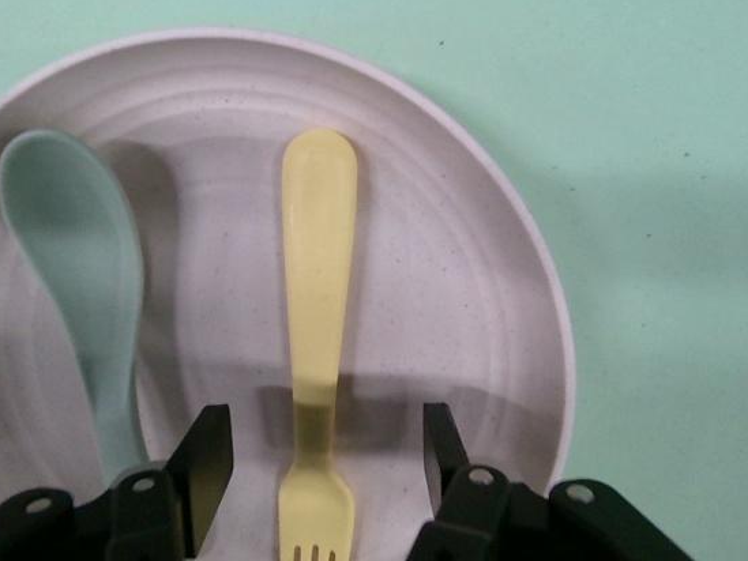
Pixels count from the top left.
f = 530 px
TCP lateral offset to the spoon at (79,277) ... 2.8 inches left.
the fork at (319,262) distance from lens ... 6.0 inches.
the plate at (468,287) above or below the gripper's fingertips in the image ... Above.
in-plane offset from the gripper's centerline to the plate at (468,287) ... 1.7 inches right, 1.7 inches up.
